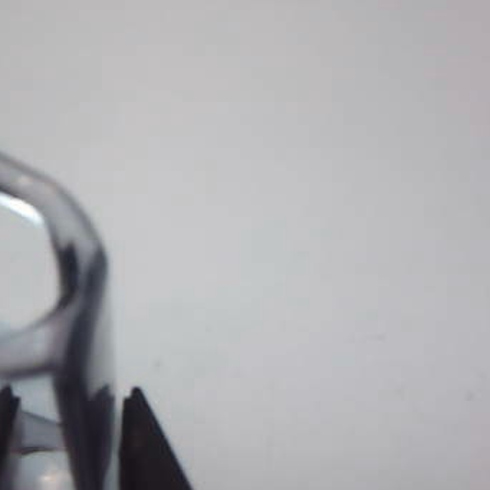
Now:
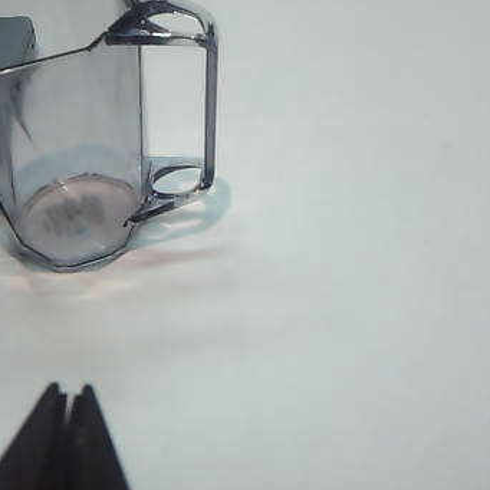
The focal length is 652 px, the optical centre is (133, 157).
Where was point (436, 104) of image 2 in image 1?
out of view
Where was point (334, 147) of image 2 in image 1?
[388, 369]
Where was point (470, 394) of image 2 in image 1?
out of view
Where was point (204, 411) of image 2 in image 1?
out of view
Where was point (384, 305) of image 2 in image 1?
out of view
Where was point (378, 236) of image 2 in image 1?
out of view
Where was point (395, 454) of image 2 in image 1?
out of view
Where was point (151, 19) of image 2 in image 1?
out of view
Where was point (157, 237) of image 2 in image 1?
out of view
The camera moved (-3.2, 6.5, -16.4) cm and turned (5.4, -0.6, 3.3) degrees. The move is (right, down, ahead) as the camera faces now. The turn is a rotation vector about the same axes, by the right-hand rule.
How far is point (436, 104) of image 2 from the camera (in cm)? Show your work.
In image 1: out of view, so can't triangulate
Depth ≈ 32.6 cm
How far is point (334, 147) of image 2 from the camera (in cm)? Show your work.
In image 1: (388, 369)
Lens distortion: small
With the camera's turn undone = (388, 369) rotated by (-5.4, 0.6, -3.3) degrees = (419, 424)
Disparity in y = 424 − 147 = 277 px
Pixels from centre = 424 − 157 = 267 px
Depth = (focal length × move down − pixels from centre × move ahead) / disparity = (652 × 6.5 − 267 × (-16.4)) / 277 = (4238 − (-4378.8)) / 277 = 8616.8 / 277 = 31.1 cm
